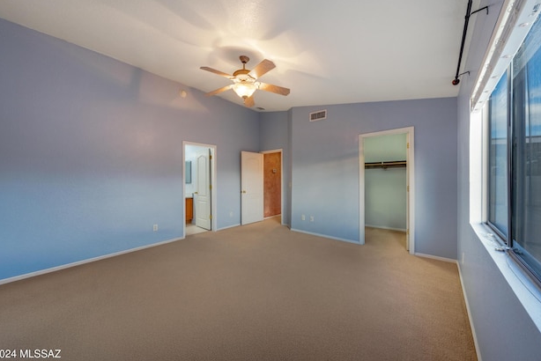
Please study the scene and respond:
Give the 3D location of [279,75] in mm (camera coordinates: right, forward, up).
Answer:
(143, 3319, 1636)

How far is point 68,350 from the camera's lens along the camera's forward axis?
4.94 ft

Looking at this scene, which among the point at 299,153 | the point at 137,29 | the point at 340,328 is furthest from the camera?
the point at 299,153

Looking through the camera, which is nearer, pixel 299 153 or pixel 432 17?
pixel 432 17

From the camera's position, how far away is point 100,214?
10.5 ft

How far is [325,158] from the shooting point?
453 cm

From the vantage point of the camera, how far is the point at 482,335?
57.1 inches

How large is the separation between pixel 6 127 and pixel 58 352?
8.75 feet

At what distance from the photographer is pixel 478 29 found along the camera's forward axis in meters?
1.93

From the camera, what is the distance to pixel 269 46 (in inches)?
102

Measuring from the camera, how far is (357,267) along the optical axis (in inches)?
117

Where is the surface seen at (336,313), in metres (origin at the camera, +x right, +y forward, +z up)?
(0.61, 1.97, -1.24)

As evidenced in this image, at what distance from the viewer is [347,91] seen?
3.63 metres

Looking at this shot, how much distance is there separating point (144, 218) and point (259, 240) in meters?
2.16

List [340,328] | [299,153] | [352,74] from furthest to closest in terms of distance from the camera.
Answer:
[299,153] → [352,74] → [340,328]

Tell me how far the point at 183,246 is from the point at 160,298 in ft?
5.80

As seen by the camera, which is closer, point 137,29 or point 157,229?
point 137,29

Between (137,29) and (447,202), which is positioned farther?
(447,202)

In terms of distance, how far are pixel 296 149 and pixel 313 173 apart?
0.71 m

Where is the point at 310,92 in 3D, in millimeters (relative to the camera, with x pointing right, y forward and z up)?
(735, 3929, 1608)

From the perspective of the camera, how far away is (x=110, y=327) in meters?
1.73

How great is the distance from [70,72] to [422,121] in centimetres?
527

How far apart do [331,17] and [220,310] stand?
9.81 ft
